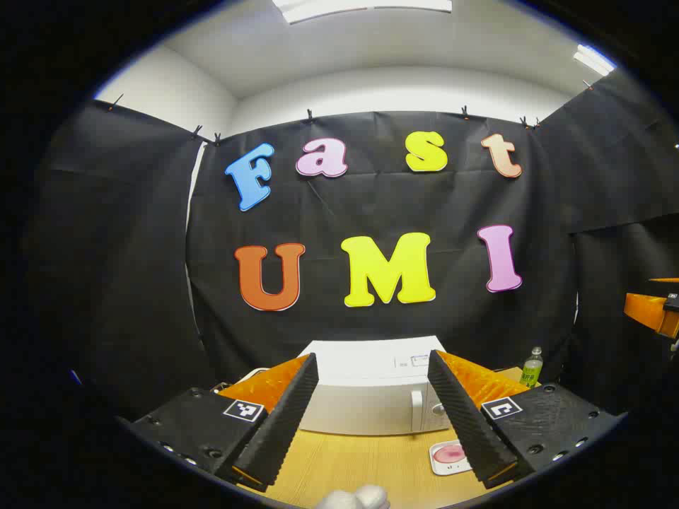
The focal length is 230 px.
In this image, the depth of the surface at (x=337, y=423) is roughly 388 mm.
The additional distance from the camera to the surface at (x=390, y=87), beyond the surface at (x=440, y=306), is 124 mm.
The Euclidean distance from the surface at (x=361, y=87) to the surface at (x=440, y=306) measures 1272 mm.
